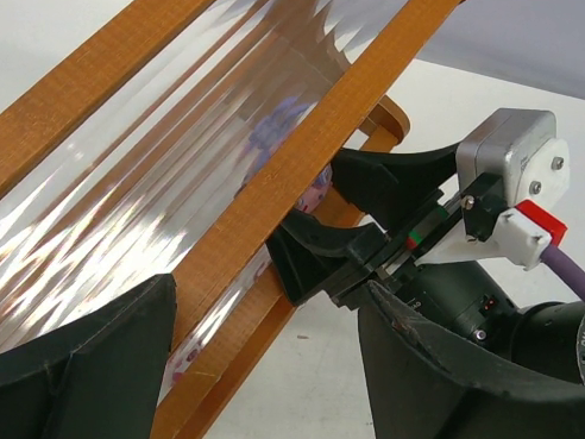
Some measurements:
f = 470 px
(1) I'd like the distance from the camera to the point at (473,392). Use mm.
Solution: around 62mm
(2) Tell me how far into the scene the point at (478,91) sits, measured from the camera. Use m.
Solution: around 0.624m
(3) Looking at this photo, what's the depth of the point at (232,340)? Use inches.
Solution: around 12.0in
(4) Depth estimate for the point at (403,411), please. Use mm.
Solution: around 92mm
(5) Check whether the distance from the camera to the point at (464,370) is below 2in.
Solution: no
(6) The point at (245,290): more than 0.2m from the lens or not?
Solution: yes
